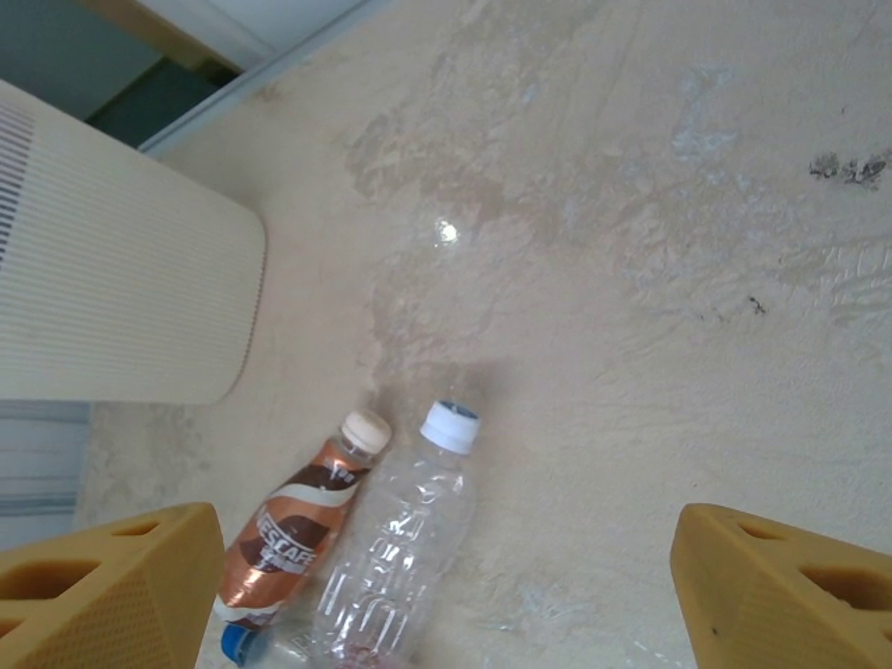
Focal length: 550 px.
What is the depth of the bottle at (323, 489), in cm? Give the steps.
True size ≈ 16.7 cm
Edge pixels: (226, 620), (378, 417)
Size in the image = sqrt((378 - 226)^2 + (620 - 417)^2) = 254 px
Depth = focal length * true size / size in the image = 550 * 16.7 / 254 = 36.2 cm
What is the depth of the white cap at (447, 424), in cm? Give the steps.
True size ≈ 2.9 cm
Edge pixels: (428, 415), (475, 438)
Size in the image = sqrt((475 - 428)^2 + (438 - 415)^2) = 52 px
Depth = focal length * true size / size in the image = 550 * 2.9 / 52 = 30.7 cm
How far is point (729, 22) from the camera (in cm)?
30.1
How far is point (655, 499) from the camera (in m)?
0.28
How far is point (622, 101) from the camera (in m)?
0.33
